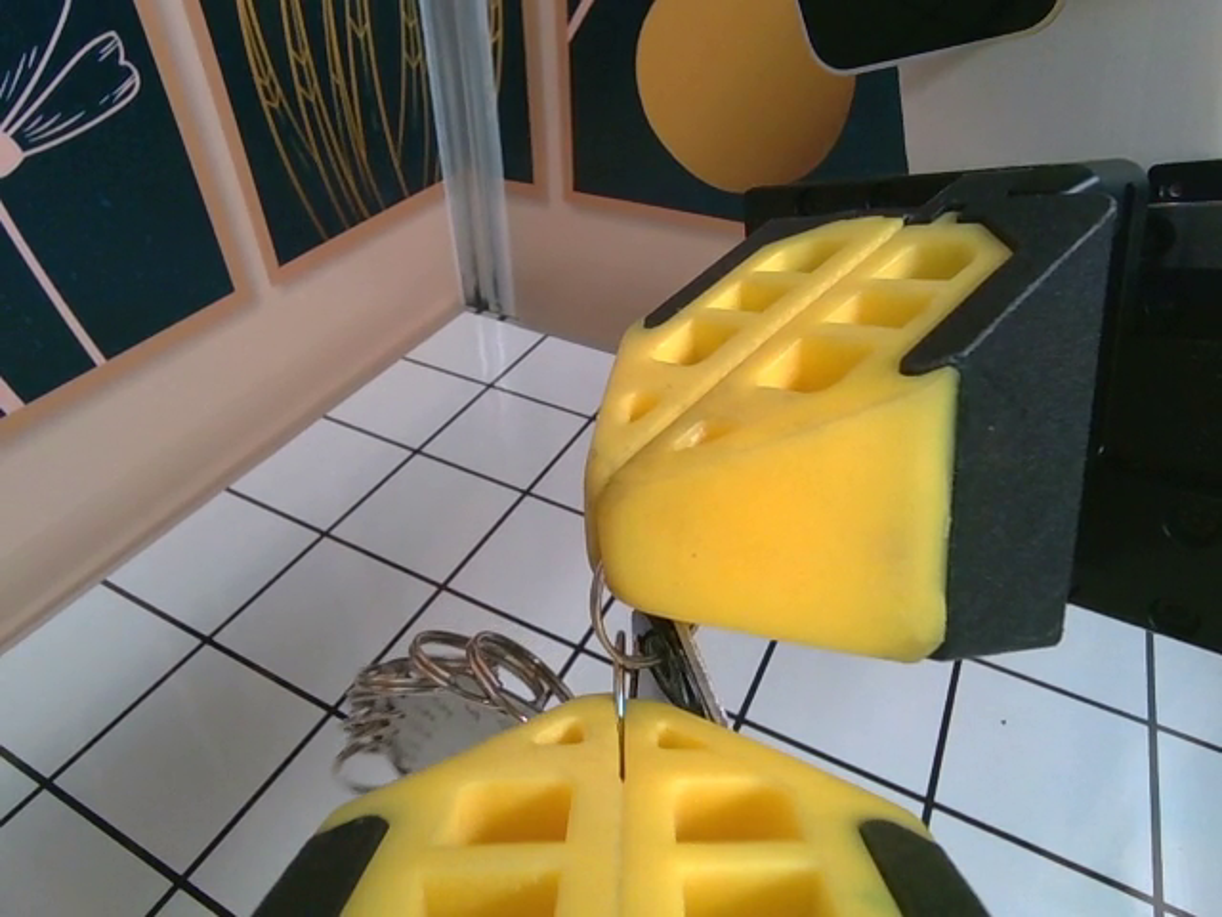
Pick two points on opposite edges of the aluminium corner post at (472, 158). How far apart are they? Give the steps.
Physical span ≈ 5.9 cm
Endpoints: (439, 162), (501, 155)
Span in pixels = √((501 - 439)² + (162 - 155)²) = 62 px
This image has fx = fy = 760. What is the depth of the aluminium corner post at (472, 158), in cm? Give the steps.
Distance from the camera = focal length × physical span / span in pixels = 760 × 5.9 / 62 = 72.3 cm
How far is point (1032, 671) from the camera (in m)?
0.433
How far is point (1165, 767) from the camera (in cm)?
38.8
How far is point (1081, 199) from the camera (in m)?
0.092
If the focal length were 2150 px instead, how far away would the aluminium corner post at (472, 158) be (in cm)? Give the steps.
Distance from the camera = focal length × physical span / span in pixels = 2150 × 5.9 / 62 = 204.6 cm
